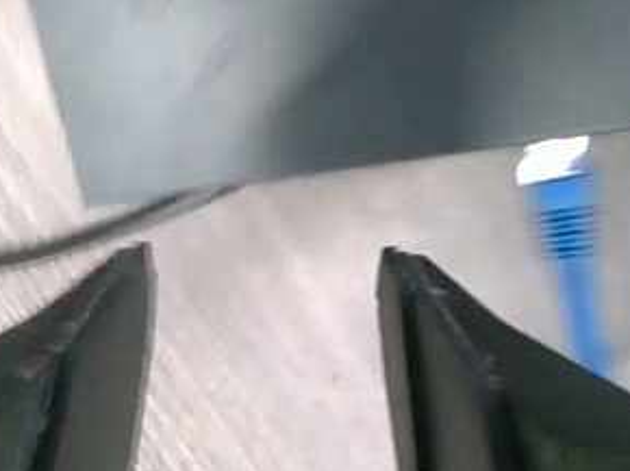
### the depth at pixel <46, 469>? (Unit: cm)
8.9

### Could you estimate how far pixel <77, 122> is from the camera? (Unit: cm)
19.7

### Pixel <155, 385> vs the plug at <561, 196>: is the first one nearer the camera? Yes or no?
no

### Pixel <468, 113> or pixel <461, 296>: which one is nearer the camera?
pixel <461, 296>

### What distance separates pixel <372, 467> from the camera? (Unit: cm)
26.3

